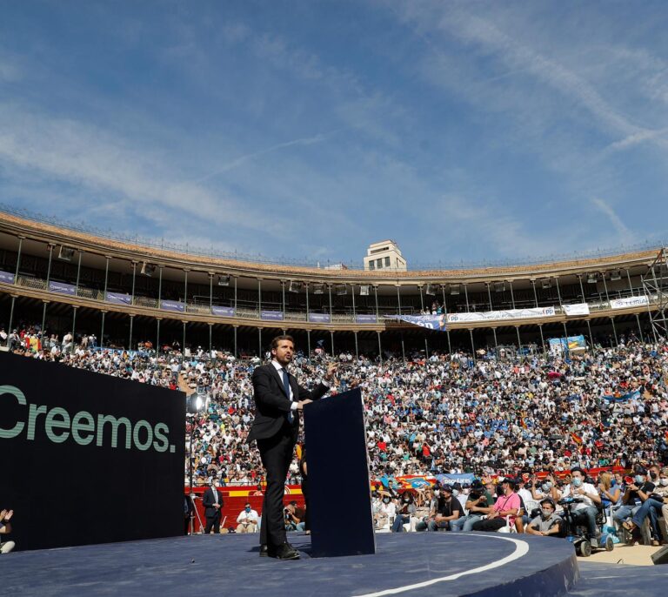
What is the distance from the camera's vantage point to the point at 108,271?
1454 inches

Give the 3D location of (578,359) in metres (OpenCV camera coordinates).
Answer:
(14.84, 3.72, 35.00)

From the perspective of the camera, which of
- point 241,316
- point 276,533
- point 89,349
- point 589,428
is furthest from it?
point 241,316

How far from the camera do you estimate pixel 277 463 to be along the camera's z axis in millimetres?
5152

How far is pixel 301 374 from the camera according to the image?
110ft

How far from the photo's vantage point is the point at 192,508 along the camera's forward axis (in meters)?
13.4

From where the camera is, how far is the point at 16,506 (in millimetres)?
6629

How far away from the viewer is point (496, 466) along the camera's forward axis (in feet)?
75.0

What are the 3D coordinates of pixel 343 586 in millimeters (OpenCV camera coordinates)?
(49, 1534, 3080)

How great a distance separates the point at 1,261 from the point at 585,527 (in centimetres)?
3390

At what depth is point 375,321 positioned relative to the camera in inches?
1618

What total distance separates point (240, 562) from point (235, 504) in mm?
14835

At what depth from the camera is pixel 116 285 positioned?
37500mm

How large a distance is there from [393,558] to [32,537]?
4767 mm

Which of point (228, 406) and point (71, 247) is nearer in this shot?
point (228, 406)

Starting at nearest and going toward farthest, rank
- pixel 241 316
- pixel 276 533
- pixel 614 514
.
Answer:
pixel 276 533 < pixel 614 514 < pixel 241 316

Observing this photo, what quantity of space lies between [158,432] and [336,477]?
486 centimetres

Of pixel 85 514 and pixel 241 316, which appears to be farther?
pixel 241 316

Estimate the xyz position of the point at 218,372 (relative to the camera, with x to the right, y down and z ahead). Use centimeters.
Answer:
(-645, 411, 3231)

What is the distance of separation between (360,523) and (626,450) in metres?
21.9

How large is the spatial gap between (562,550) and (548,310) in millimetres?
39555

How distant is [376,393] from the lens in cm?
3228

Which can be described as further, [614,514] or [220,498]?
[220,498]
